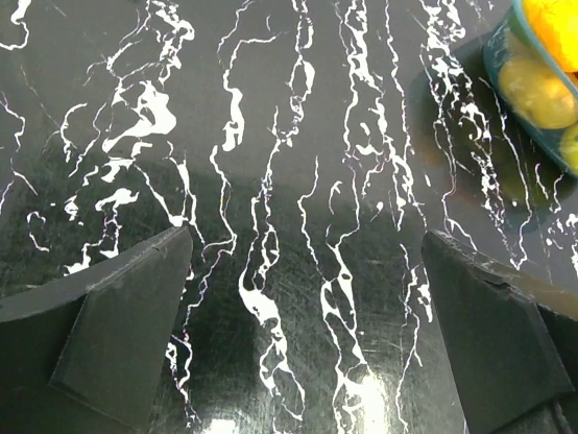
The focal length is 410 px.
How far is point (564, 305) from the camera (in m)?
0.08
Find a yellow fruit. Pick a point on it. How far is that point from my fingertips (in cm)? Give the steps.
Where the fingertips would meet: pixel (306, 241), depth ≈ 14.9 cm
Yellow fruit: pixel (537, 95), depth ≈ 39.0 cm
Forward = object depth − fingertip depth = 39.0 − 14.9 = 24.1 cm
Right of the fingertips ≈ 22.1 cm
Down from the fingertips ≈ -10.9 cm
Total distance = √(forward² + right² + down²) = √(24.1² + 22.1² + (-10.9)²) = 34.5 cm
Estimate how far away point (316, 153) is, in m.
0.31
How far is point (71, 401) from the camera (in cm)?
7.6
